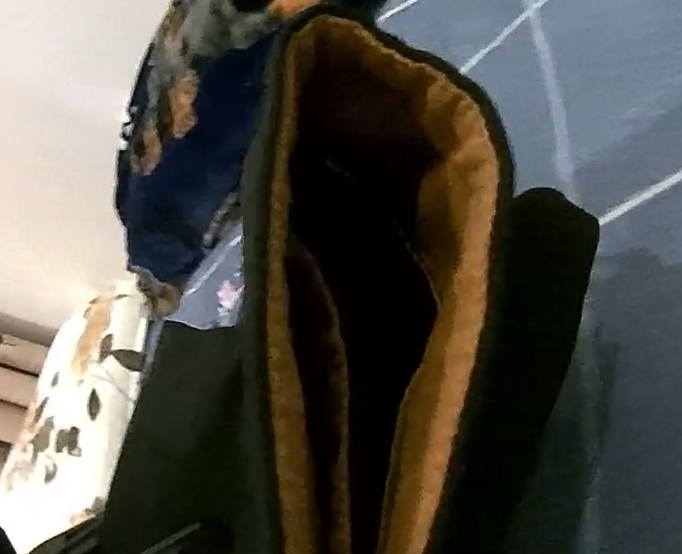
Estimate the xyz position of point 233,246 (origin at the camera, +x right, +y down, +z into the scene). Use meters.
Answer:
(-0.104, -0.031, 0.557)

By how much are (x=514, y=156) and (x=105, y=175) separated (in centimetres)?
77.6

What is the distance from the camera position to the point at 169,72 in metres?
0.546

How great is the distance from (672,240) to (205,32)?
0.426 meters

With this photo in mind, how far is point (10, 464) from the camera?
92.7 cm

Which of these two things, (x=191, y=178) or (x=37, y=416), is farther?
(x=37, y=416)

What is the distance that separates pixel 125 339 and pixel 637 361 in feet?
2.830

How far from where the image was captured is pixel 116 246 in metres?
0.988

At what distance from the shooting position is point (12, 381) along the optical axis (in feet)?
3.766

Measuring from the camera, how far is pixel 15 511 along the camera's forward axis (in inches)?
32.88

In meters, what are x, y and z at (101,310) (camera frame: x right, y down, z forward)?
(-0.421, 0.048, 0.958)

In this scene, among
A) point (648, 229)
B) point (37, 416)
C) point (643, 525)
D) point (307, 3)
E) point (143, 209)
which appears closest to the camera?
point (643, 525)

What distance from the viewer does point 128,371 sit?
33.63 inches

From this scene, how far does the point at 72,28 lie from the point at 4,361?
85.6cm

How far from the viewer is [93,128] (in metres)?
0.758

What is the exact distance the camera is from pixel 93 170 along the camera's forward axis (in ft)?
2.720

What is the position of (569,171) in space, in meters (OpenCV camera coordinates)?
(0.070, -0.035, 0.169)

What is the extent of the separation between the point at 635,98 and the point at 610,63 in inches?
0.87

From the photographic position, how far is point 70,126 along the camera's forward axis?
2.476 ft

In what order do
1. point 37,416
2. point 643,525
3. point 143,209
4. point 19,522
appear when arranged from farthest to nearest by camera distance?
point 37,416, point 19,522, point 143,209, point 643,525

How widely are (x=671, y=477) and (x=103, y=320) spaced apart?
0.950 m

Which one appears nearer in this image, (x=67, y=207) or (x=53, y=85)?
(x=53, y=85)

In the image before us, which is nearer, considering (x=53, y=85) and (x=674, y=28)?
(x=674, y=28)
